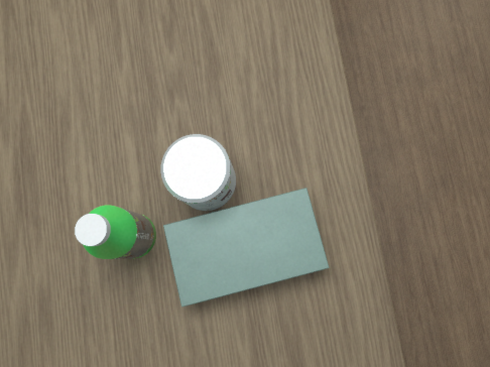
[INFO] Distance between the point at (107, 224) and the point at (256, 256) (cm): 18.1
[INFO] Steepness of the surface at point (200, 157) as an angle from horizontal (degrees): 0
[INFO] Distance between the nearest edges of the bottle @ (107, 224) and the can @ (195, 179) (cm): 4.7
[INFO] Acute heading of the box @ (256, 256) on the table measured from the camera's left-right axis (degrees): 14
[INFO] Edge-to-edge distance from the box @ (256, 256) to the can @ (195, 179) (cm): 0.7
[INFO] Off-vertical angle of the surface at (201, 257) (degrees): 90
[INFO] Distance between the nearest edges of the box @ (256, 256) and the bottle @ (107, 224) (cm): 1.9
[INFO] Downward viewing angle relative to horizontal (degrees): 82
